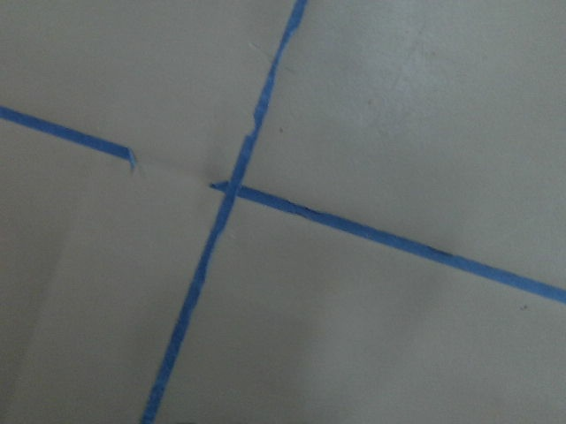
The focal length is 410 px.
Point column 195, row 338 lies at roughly 12.6 inches from the camera.
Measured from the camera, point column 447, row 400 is 12.1 inches away.
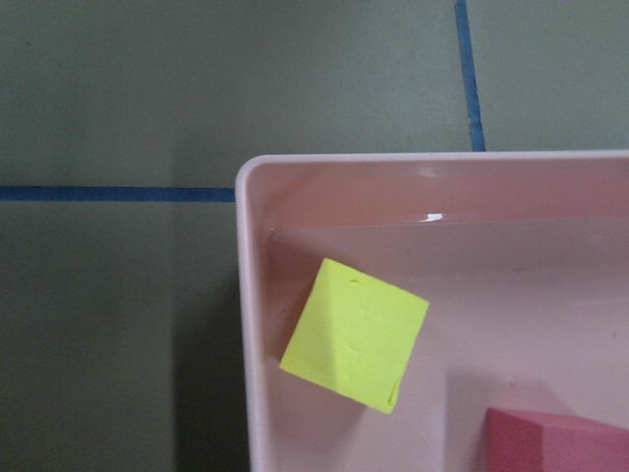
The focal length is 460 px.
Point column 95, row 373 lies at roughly 11.0 inches from the camera.
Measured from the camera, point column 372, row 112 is 13.2 inches away.
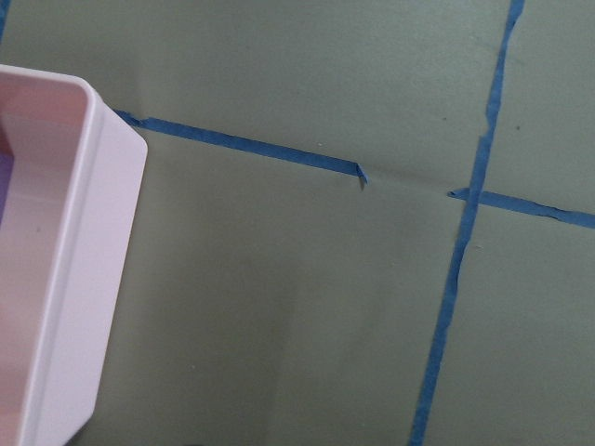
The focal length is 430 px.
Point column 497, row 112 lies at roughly 12.9 inches from the camera.
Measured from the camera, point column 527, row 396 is 12.6 inches away.
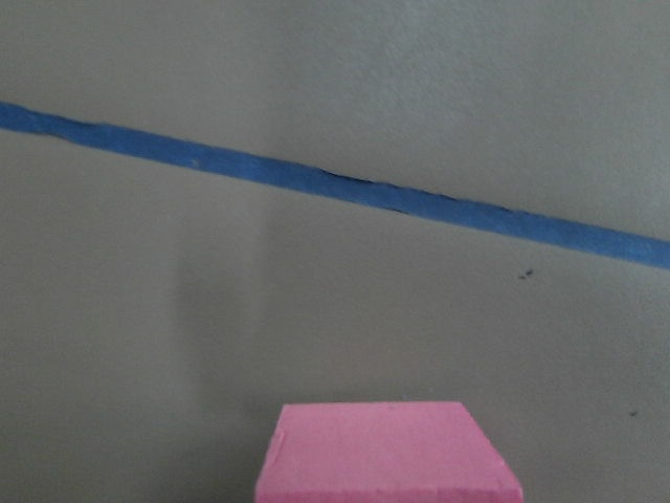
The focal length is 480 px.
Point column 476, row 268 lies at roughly 7.1 inches from the camera.
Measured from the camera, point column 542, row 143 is 7.1 inches away.
